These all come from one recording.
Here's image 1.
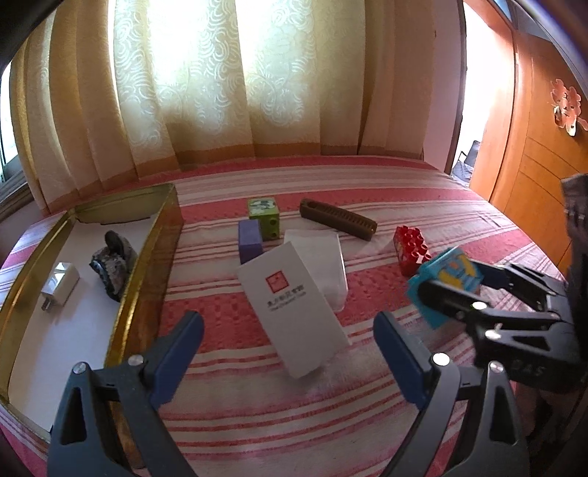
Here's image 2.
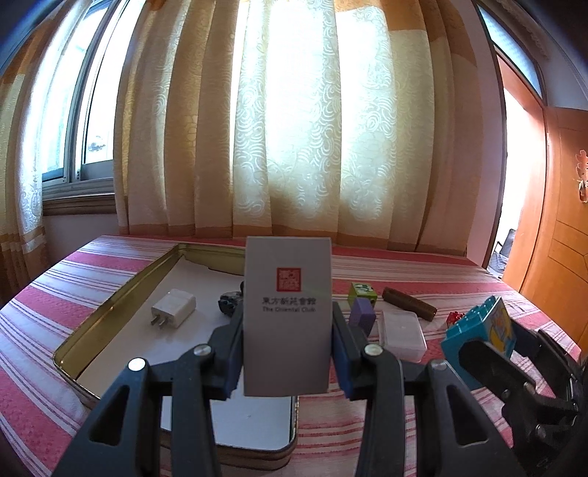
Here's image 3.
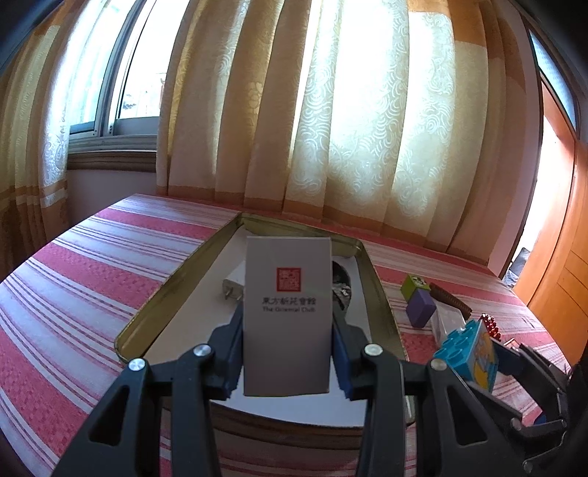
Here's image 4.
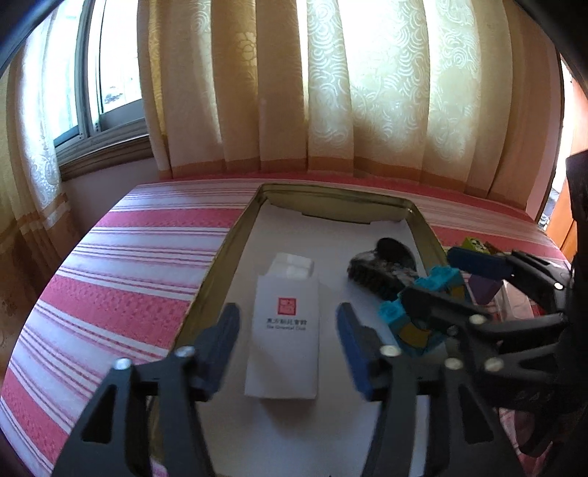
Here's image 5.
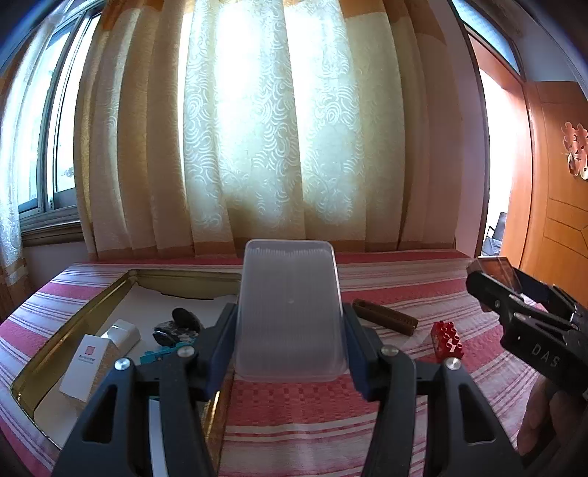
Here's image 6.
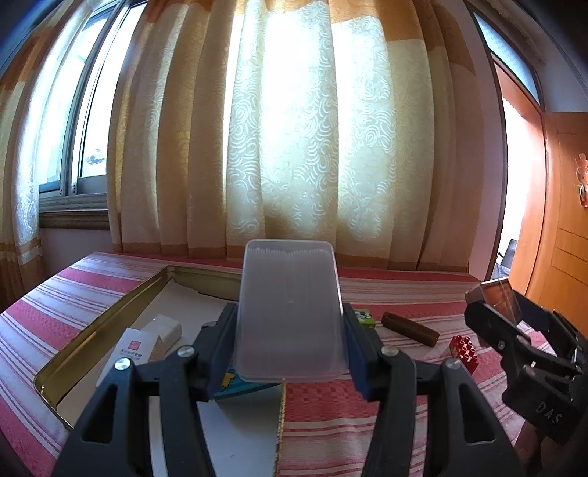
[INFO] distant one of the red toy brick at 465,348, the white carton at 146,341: The red toy brick.
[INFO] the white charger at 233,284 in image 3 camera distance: 221mm.
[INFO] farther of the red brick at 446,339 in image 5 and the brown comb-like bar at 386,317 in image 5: The brown comb-like bar.
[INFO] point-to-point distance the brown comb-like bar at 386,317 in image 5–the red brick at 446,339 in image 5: 90mm.
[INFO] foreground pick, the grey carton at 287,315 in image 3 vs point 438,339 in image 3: The grey carton at 287,315 in image 3.
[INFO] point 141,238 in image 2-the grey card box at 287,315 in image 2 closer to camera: The grey card box at 287,315 in image 2.
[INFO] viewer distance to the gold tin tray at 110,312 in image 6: 183mm.
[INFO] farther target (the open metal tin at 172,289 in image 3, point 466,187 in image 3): Point 466,187 in image 3.
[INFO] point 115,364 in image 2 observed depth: 147mm.
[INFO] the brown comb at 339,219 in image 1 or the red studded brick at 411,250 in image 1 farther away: The brown comb.
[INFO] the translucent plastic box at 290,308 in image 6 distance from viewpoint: 106mm.
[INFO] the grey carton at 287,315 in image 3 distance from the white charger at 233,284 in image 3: 137mm.
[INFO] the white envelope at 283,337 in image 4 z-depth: 124mm.
